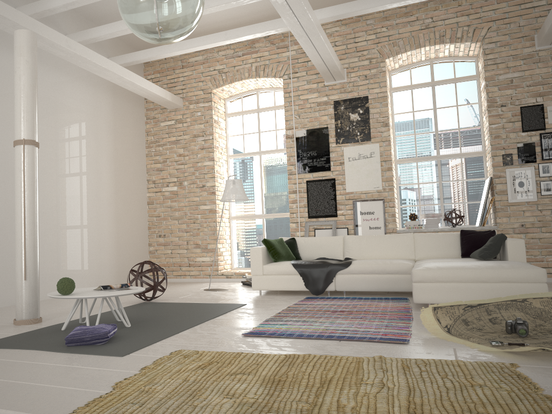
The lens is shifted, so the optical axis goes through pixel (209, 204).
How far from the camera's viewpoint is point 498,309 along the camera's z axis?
3891 mm

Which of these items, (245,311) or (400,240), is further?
(400,240)

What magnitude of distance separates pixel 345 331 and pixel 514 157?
16.9ft

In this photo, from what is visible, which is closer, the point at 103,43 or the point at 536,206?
the point at 536,206

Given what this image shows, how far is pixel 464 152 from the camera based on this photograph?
26.8 feet

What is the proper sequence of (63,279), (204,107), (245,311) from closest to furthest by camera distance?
(63,279)
(245,311)
(204,107)

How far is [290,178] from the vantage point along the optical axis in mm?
8701

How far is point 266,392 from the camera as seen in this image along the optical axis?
2.43m

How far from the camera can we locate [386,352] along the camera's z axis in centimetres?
317

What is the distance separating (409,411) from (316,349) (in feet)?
4.12

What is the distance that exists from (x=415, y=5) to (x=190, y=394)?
25.6 ft

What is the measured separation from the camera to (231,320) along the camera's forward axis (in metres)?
4.68

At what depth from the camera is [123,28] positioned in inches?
294

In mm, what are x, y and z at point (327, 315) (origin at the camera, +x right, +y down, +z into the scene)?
(1168, 1097, 4769)

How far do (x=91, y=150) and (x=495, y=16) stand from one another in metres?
6.86

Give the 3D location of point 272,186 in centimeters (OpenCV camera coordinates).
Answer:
(125, -35, 955)

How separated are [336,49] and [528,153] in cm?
347

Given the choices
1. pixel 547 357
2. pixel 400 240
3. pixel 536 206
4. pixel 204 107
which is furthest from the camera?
pixel 204 107

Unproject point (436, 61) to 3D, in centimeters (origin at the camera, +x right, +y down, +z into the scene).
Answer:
(398, -251, 842)

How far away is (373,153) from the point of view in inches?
319

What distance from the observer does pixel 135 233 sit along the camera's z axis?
373 inches

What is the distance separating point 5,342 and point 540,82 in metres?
7.94

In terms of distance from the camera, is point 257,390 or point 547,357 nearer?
point 257,390
